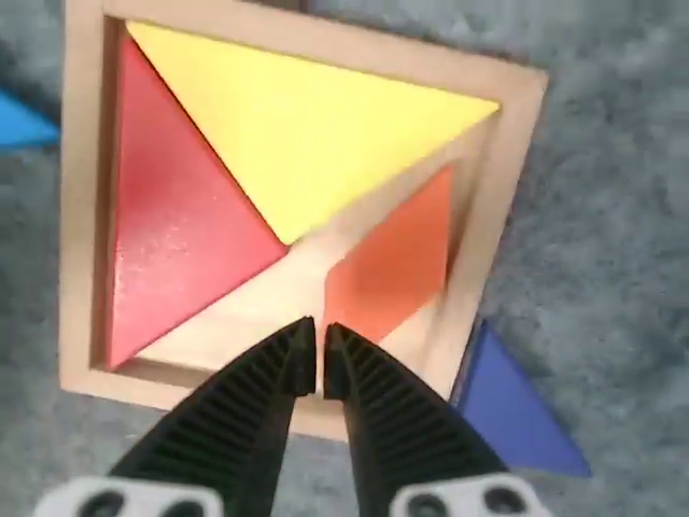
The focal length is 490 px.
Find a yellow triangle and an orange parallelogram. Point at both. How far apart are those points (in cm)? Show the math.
Yellow triangle: at (303, 141), depth: about 13.4 cm
Orange parallelogram: at (393, 260), depth: about 14.4 cm
Gap across the image: about 4.2 cm
Depth gap = 14.4 - 13.4 = 1.0 cm
Total distance = sqrt(gap across the image^2 + depth gap^2) = sqrt(4.2^2 + 1.0^2) = 4.3 cm
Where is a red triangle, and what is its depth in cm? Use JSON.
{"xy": [178, 231], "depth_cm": 14.4}
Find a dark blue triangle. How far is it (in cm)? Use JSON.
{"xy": [511, 414], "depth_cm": 15.4}
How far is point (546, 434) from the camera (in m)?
0.16
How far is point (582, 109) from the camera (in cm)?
13.5
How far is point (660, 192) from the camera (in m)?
0.14
